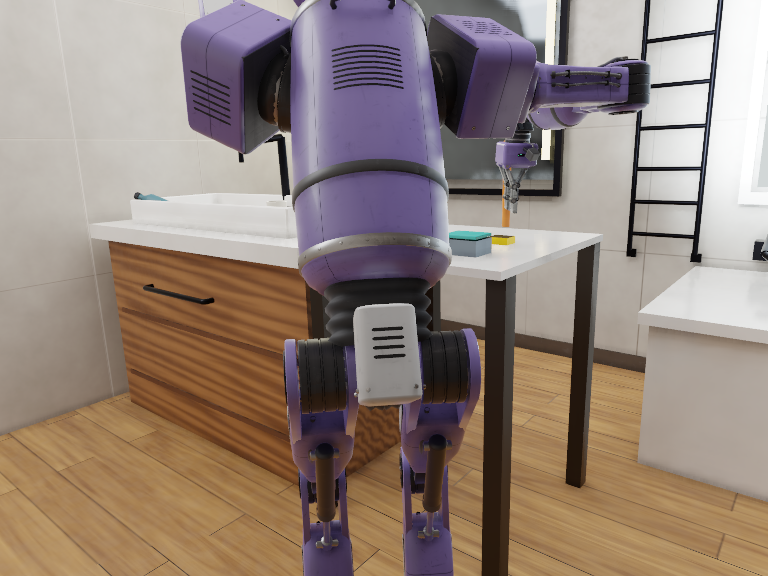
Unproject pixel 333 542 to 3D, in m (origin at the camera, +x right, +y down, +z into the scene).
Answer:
(-0.095, 0.480, 1.046)

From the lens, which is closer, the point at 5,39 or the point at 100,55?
the point at 5,39

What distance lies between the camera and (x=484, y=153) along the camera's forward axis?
306.2 centimetres

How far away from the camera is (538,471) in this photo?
1.94 metres

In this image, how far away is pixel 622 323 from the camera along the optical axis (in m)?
2.80

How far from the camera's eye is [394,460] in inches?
80.17

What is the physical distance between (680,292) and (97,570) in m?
2.12

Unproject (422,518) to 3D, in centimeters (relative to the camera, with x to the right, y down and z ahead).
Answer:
(7.7, 45.9, 110.3)

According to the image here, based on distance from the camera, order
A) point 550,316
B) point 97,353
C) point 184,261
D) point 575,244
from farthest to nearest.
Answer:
point 550,316
point 97,353
point 184,261
point 575,244

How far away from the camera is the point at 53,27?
227.5 cm

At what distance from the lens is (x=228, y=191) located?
119.06 inches

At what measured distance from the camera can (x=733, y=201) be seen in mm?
2403

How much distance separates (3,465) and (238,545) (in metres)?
1.11

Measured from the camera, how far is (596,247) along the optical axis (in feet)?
5.46

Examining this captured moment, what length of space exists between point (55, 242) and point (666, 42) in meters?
2.80

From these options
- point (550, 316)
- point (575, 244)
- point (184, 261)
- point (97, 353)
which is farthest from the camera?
point (550, 316)

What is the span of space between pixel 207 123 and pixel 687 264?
238.0 cm

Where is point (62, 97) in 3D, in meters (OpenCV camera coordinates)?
(-1.354, -0.802, 2.333)

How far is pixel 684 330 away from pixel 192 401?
1823 mm

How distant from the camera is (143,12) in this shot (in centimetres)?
255.1

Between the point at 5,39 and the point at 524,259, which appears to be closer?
the point at 524,259

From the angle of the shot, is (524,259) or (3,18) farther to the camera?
(3,18)

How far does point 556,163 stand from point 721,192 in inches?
29.38
